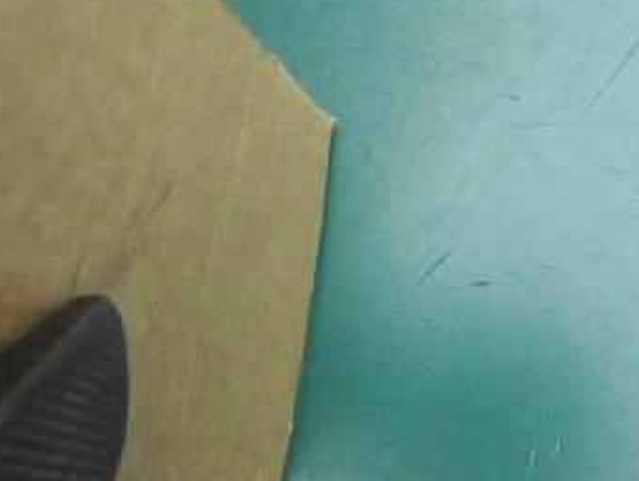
Q1. Estimate depth: the box near (73,169).
A1. The box near (73,169) sits about 12.5 centimeters away.

Q2. How far from the camera would you say the spot at pixel (567,341) is?
A2. Around 25.8 centimeters.

Q3. If I'm looking through this camera, how far away is the spot at pixel (271,292)?
A3. 23.0 centimeters, roughly.

